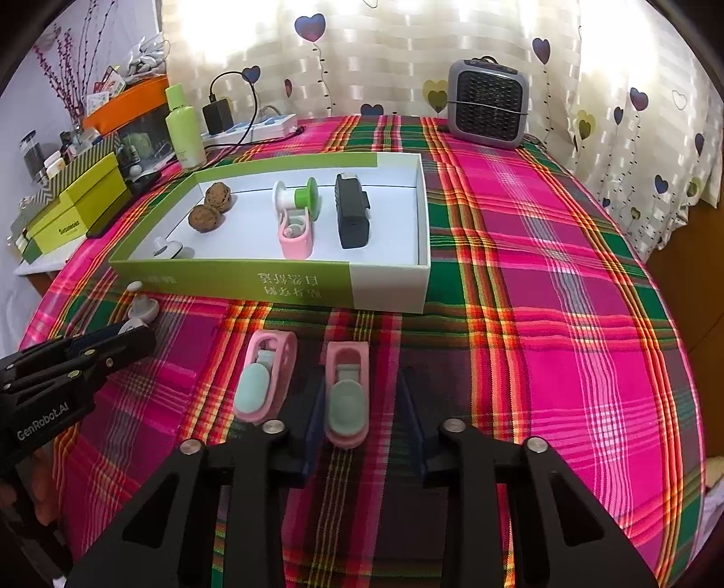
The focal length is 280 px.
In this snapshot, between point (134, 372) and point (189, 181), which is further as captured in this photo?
point (189, 181)

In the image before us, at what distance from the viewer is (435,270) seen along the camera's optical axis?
16.9 cm

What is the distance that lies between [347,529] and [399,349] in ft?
0.292

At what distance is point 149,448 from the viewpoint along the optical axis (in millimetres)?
103

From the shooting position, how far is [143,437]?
10.7 centimetres

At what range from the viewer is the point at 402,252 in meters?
0.180

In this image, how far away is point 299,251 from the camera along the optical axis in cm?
17.5

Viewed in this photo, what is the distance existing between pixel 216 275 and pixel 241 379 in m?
0.069

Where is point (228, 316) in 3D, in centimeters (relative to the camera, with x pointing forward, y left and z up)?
(15.7, 8.0, -0.8)

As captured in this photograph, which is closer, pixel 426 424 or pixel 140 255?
pixel 426 424

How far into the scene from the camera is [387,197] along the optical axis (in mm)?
225

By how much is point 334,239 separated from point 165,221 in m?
0.175

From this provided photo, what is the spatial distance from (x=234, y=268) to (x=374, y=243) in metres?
0.094

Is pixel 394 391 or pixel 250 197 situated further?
pixel 250 197

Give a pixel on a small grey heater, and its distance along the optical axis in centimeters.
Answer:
(488, 109), 28.2 centimeters

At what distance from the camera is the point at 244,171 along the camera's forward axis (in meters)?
0.238

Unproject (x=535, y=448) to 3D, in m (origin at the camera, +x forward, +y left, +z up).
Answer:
(0.061, -0.051, -0.042)

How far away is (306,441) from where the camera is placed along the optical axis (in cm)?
7.3
